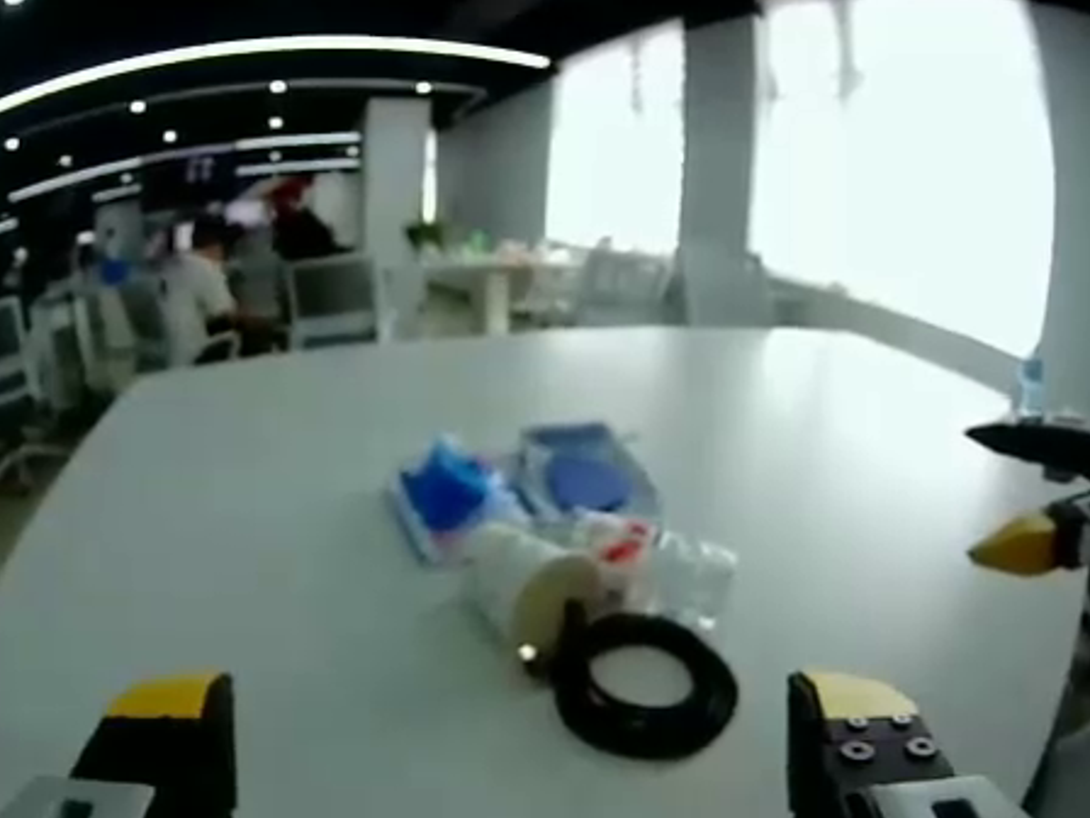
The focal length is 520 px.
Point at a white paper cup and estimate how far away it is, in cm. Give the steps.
Location: (521, 578)
Edges: (486, 614), (558, 546)
Span in the image = sqrt((558 - 486)**2 + (614 - 546)**2) = 99 px
Physical span ~ 5.9 cm
Depth = focal length * physical span / span in the image = 520 * 5.9 / 99 = 31.0 cm
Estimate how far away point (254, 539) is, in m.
0.402
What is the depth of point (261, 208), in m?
4.688
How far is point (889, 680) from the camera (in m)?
0.263
